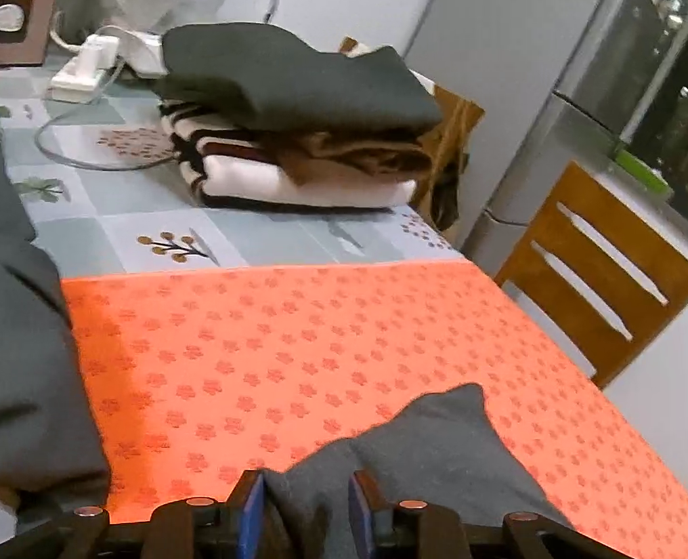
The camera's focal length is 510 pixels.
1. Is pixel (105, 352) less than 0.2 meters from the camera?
No
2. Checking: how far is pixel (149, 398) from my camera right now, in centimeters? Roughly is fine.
Roughly 26 centimeters
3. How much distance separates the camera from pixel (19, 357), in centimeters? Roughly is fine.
Roughly 16 centimeters
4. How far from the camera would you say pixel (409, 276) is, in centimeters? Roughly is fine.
Roughly 51 centimeters
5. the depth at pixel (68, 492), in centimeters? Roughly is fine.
Roughly 18 centimeters
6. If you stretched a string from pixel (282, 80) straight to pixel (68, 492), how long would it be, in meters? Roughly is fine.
Roughly 0.38 meters
